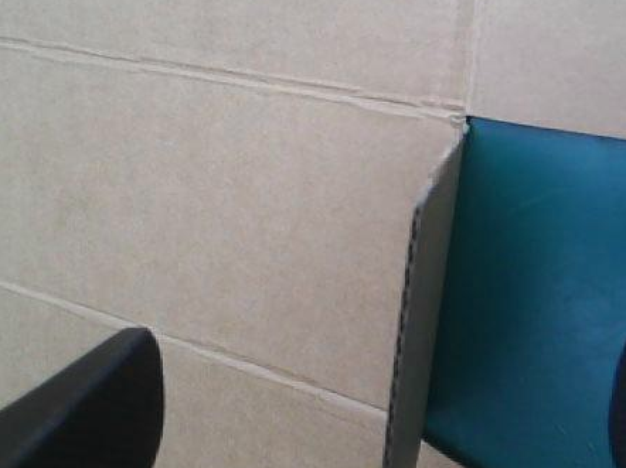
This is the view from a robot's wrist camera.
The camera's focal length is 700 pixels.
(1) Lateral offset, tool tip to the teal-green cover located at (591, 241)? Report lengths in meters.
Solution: 0.057 meters to the right
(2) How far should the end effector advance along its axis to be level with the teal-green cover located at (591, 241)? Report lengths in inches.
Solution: 3.0 inches
